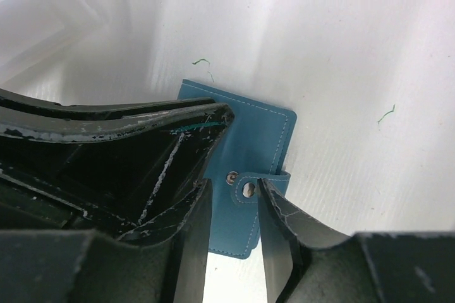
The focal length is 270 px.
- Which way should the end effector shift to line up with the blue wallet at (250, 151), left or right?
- right
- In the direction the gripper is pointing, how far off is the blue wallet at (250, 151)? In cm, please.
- about 3.1 centimeters
